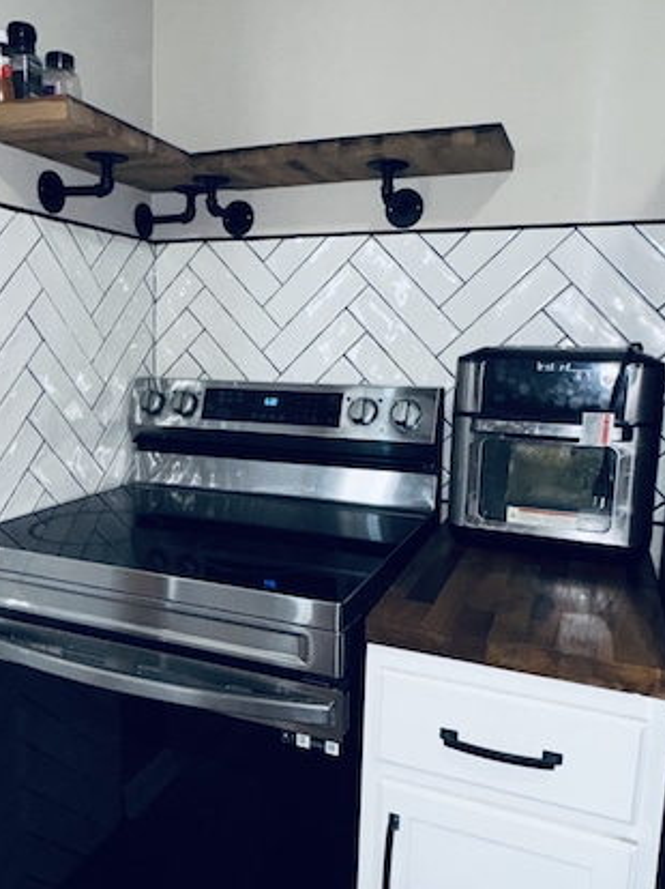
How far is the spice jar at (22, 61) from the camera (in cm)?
143.1
